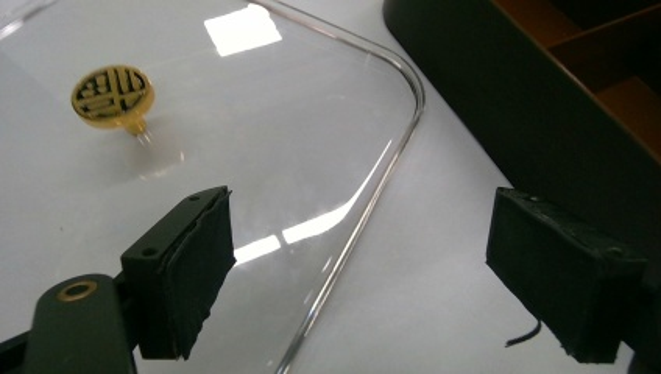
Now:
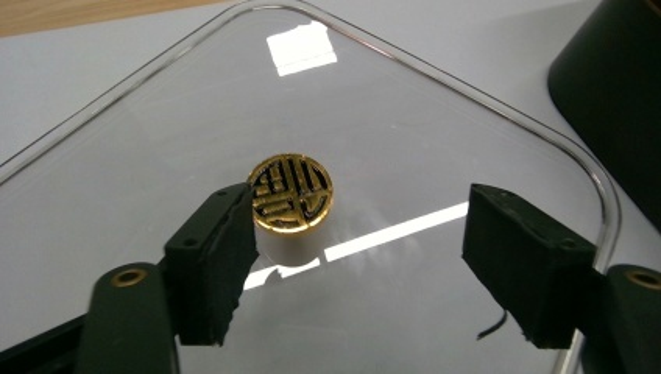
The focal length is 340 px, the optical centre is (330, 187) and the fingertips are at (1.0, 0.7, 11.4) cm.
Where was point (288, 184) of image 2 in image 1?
[112, 88]
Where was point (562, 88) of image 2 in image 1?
[390, 13]
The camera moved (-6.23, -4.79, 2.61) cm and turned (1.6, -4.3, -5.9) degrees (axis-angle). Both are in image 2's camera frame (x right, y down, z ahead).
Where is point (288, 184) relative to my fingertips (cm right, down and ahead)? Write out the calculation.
In image 1: (112, 88)
Lens distortion: small
Without the rotation = (112, 88) rotated by (-1.6, 4.3, 5.9) degrees = (158, 83)
Shift in x = 158 − 288 = -130 px
Pixels from centre = 158 − 330 = -172 px
Depth = (focal length × move right − pixels from centre × move ahead) ÷ shift = (340 × (-6.23) − (-172) × 2.61) ÷ (-130) = (-2118.2 − (-448.92)) ÷ (-130) = -1669.28 ÷ (-130) = 12.8 cm
Right of the camera = (x − centre x) × depth ÷ focal length = (288 − 330) × 12.8 ÷ 340 = -1.6 cm
Down from the camera = (y − centre y) × depth ÷ focal length = (184 − 187) × 12.8 ÷ 340 = -0.1 cm
From the fingertips = (right, down, depth) − fingertips = (-1.6, -0.1, 12.8) − (1.0, 0.7, 11.4) = (-2.6, -0.8, 1.4) cm
If I closed now, would that point be between the fingertips? no
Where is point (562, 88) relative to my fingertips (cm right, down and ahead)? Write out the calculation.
In image 1: (390, 13)
Lens distortion: small
Without the rotation = (390, 13) rotated by (-1.6, 4.3, 5.9) degrees = (433, 30)
Shift in x = 433 − 562 = -129 px
Pixels from centre = 433 − 330 = 103 px
Depth = (focal length × move right − pixels from centre × move ahead) ÷ shift = (340 × (-6.23) − 103 × 2.61) ÷ (-129) = (-2118.2 − 268.83) ÷ (-129) = -2387.03 ÷ (-129) = 18.5 cm
Right of the camera = (x − centre x) × depth ÷ focal length = (562 − 330) × 18.5 ÷ 340 = 12.6 cm
Down from the camera = (y − centre y) × depth ÷ focal length = (88 − 187) × 18.5 ÷ 340 = -5.4 cm
From the fingertips = (right, down, depth) − fingertips = (12.6, -5.4, 18.5) − (1.0, 0.7, 11.4) = (11.6, -6.1, 7.1) cm
If I closed now, would that point be between the fingertips? no
